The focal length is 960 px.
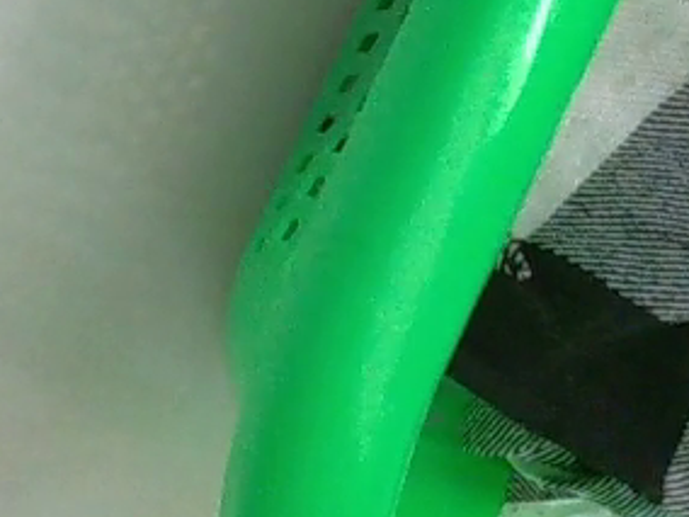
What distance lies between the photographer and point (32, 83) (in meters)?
0.155

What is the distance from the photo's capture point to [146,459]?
17.8 centimetres

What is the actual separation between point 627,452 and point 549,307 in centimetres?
2.3

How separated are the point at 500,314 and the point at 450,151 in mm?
73

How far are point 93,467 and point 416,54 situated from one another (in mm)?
131

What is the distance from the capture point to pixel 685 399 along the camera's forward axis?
133 mm

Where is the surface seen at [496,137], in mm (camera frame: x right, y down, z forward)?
(10, -8, 64)

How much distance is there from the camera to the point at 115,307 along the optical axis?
169 millimetres

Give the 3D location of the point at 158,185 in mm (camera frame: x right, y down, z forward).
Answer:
(-33, -13, 168)

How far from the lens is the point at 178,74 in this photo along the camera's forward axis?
6.54 inches

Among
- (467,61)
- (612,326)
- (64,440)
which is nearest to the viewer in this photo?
(467,61)

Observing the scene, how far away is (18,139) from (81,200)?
0.58 inches

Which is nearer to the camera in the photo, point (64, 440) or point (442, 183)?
point (442, 183)

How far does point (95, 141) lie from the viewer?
0.530 ft

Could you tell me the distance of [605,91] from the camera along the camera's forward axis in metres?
0.128

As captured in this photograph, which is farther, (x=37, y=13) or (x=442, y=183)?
(x=37, y=13)

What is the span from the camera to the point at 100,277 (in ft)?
0.548

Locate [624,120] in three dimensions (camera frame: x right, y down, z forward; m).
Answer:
(0.037, -0.018, 0.128)

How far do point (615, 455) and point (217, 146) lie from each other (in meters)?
0.086

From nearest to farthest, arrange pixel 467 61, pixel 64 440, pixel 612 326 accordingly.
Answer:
pixel 467 61 → pixel 612 326 → pixel 64 440

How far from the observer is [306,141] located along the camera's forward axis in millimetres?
176

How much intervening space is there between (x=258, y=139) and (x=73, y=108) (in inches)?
1.34
